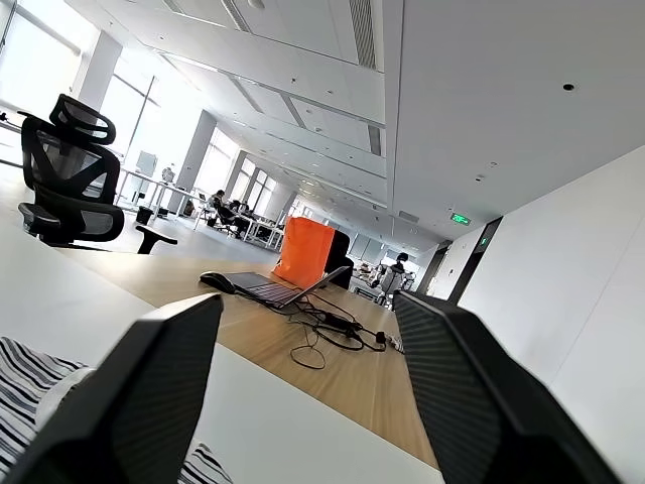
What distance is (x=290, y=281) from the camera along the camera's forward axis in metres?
1.227

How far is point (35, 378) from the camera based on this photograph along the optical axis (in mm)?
288

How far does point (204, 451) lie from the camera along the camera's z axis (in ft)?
0.961

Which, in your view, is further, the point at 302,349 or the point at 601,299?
the point at 601,299

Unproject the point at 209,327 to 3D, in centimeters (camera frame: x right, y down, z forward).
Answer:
(-3.2, 1.8, 8.9)

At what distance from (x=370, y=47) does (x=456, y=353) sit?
2333 millimetres

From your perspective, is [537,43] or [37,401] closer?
[37,401]

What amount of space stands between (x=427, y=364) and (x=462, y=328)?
0.016 metres

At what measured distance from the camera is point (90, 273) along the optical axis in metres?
0.536

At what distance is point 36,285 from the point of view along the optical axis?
17.12 inches

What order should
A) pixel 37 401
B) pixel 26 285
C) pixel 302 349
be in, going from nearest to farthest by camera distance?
pixel 37 401 → pixel 26 285 → pixel 302 349

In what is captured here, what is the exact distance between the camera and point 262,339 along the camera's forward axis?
58.9 cm

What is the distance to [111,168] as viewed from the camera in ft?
4.661

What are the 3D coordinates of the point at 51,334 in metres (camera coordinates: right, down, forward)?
(-0.312, 0.081, 0.355)

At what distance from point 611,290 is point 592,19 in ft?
3.724

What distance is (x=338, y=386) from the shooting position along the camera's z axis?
531 mm

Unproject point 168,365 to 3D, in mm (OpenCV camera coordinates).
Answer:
(-33, 22, 67)

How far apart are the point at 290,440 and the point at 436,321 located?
13.40 inches

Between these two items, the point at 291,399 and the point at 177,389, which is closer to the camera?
the point at 177,389

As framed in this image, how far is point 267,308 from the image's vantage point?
767mm

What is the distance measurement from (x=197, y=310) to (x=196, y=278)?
0.725 metres

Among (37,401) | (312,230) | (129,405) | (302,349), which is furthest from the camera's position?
(312,230)

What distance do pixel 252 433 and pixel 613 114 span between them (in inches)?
88.37
